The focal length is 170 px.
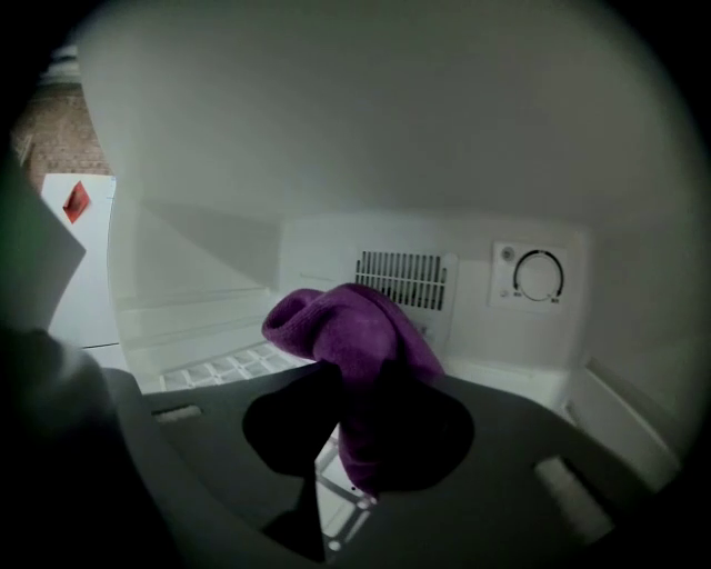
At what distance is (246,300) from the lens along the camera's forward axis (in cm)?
19.2

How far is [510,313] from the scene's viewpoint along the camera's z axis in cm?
10.2

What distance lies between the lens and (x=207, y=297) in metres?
0.149

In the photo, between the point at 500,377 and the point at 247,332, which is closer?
the point at 500,377

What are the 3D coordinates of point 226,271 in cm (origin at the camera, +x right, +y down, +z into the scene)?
(-15.6, -1.1, 16.5)

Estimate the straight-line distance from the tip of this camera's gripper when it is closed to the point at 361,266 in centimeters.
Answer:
8.8

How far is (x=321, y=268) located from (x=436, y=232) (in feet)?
0.404

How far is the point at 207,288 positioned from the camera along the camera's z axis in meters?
0.148

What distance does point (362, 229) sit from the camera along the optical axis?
0.159 m

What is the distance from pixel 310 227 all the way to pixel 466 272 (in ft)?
0.549

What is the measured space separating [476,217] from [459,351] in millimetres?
110

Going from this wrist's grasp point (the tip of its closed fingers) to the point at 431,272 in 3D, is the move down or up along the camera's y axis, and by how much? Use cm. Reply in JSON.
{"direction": "up", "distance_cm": 6.0}

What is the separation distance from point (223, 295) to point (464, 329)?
0.825 feet

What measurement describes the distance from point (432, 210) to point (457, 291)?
0.069 metres

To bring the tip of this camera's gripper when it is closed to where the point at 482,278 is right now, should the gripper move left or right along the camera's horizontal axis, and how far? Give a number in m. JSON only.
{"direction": "right", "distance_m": 0.102}

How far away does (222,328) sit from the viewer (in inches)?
6.57

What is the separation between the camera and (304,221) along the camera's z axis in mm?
190

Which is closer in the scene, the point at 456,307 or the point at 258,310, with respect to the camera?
the point at 456,307

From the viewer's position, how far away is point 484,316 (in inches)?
4.41

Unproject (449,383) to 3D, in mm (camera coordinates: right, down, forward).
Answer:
(41, 48, 65)

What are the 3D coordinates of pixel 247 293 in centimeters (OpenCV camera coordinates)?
(-14.5, 1.7, 19.2)

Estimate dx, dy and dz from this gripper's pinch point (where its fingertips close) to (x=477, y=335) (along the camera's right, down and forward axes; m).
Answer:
(0.102, -0.009, 0.009)

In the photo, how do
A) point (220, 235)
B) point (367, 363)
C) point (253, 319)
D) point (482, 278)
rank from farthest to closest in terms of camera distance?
1. point (253, 319)
2. point (220, 235)
3. point (482, 278)
4. point (367, 363)

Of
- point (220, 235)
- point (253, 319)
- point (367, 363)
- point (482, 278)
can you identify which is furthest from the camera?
point (253, 319)

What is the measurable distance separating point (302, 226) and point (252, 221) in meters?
0.063

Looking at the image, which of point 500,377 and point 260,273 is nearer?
point 500,377

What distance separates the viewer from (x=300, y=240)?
197mm
